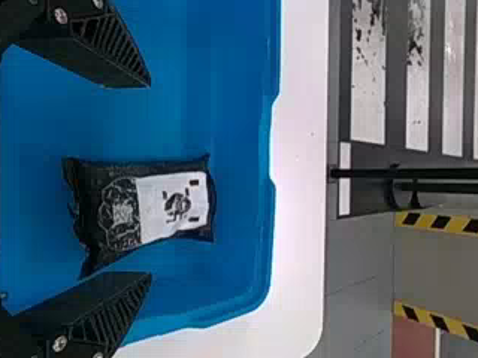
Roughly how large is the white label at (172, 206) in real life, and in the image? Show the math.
Real size: about 5.0 cm
Endpoints: (169, 174), (176, 232)
Size in pixels = sqrt((176 - 169)^2 + (232 - 174)^2) = 58 px
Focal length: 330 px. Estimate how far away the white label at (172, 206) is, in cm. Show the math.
Distance = focal length * real size / size in pixels = 330 * 5.0 / 58 = 28.4 cm
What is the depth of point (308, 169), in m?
0.461
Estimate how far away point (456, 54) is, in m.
3.044
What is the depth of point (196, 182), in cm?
29.7
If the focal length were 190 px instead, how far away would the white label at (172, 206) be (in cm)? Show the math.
Distance = focal length * real size / size in pixels = 190 * 5.0 / 58 = 16.4 cm
